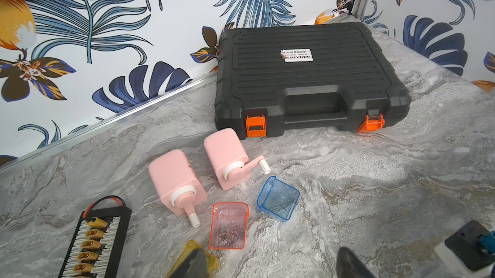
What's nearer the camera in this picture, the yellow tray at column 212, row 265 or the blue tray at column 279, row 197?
yellow tray
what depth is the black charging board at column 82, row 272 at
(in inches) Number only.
11.0
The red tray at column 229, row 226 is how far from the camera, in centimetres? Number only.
33.1
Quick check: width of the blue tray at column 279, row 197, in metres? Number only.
0.064
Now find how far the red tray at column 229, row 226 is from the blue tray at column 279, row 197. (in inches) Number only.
3.6
